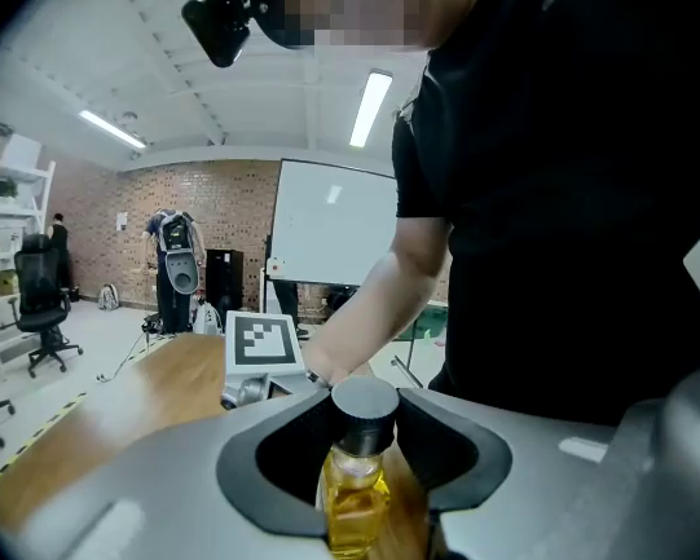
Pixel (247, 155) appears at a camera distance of 277.8 centimeters.
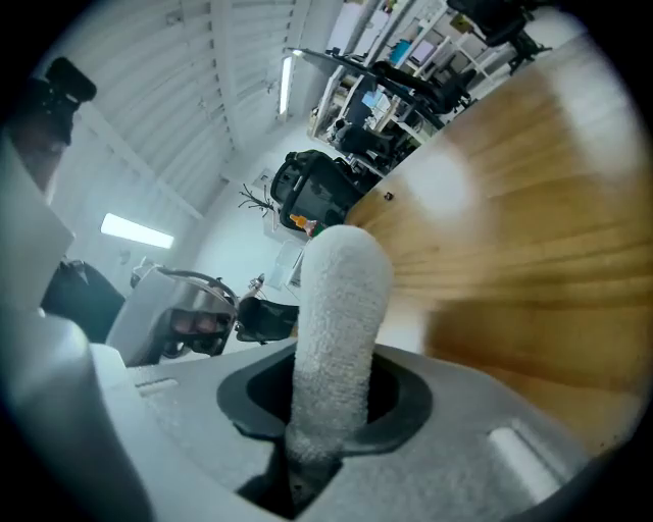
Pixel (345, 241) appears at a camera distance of 7.1 centimeters.
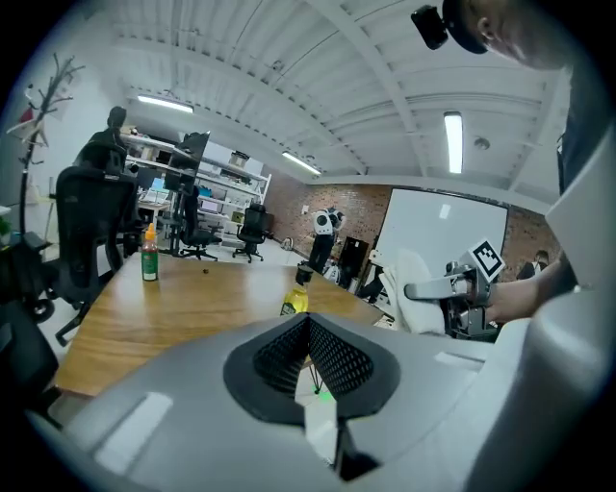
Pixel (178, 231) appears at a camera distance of 157.3 centimeters.
